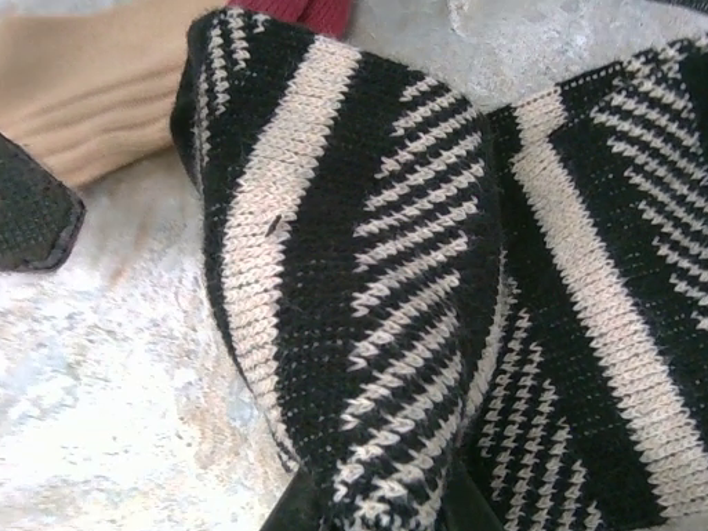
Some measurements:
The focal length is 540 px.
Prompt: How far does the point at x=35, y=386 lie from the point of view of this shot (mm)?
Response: 152 mm

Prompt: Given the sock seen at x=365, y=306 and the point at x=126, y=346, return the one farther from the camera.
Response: The point at x=126, y=346

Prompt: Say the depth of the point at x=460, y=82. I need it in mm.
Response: 148 mm

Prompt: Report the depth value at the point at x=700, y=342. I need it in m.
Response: 0.094 m

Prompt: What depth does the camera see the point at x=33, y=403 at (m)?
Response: 0.150 m

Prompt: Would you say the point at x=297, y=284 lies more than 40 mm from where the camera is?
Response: Yep

